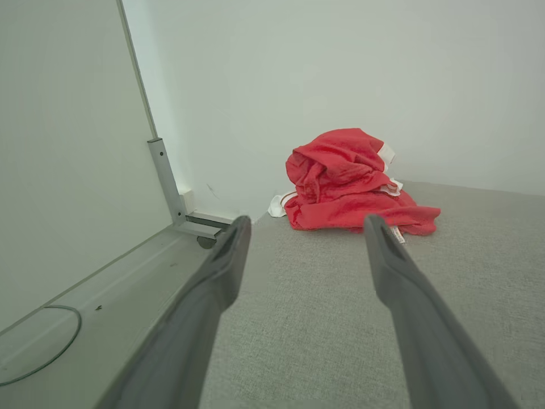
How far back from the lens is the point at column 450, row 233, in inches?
13.2 inches

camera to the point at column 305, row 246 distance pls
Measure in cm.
36.9 centimetres

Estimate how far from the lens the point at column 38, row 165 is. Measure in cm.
70.0 centimetres

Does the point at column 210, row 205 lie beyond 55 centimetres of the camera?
yes

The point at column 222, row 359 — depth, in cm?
24.0 centimetres

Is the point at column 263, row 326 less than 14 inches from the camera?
yes

